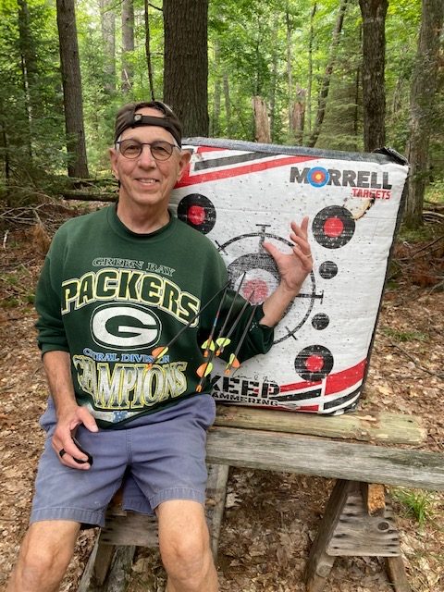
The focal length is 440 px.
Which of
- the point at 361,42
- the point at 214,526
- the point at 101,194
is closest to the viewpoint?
the point at 214,526

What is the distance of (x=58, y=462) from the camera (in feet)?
5.19

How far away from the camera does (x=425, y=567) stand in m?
2.10

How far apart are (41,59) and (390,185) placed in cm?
664

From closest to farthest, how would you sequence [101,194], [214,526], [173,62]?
[214,526]
[173,62]
[101,194]

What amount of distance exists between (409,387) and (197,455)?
2.25 metres

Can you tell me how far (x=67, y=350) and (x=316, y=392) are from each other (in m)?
1.09

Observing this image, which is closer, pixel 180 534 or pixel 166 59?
pixel 180 534

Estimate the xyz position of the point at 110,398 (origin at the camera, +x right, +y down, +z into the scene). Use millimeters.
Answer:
(-416, 382, 1653)

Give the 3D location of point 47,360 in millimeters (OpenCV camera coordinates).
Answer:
(-693, 255, 1759)

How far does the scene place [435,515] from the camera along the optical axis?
7.72ft

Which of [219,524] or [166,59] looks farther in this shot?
[166,59]

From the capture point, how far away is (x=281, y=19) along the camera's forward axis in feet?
47.8

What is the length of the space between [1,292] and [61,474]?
332cm

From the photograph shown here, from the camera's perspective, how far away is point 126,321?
165 cm

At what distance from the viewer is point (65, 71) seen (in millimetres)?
7930

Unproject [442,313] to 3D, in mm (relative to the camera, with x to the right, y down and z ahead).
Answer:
(2137, 166, 4289)

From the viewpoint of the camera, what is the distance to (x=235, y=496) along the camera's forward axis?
247cm

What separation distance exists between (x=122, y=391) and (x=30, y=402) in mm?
1736

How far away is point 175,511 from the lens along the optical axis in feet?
4.87

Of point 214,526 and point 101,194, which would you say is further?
point 101,194

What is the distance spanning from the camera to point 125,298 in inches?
65.0

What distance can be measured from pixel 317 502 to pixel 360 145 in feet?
27.1
